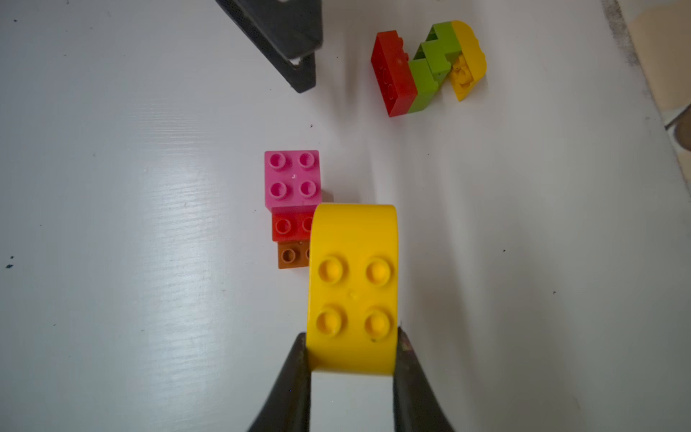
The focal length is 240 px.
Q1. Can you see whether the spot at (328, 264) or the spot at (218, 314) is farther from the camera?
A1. spot at (218, 314)

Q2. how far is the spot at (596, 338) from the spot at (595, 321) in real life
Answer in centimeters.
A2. 1.4

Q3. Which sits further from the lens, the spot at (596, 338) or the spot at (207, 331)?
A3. spot at (596, 338)

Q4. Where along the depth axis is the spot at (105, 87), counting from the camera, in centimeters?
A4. 20.6

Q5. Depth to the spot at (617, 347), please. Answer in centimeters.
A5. 22.9

